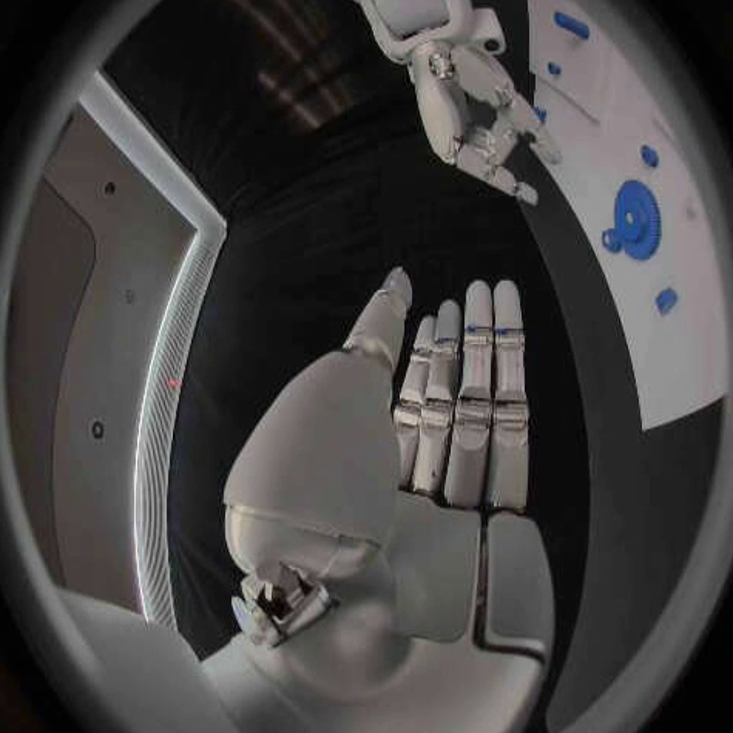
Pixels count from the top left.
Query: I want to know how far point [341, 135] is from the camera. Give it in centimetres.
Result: 106cm.
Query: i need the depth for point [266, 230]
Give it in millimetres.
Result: 1119mm.
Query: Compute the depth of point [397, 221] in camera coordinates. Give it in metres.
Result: 0.79m.
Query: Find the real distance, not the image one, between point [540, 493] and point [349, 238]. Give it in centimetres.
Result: 97cm.
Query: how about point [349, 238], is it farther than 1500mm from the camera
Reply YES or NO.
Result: NO.
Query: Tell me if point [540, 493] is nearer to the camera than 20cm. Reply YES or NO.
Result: NO.
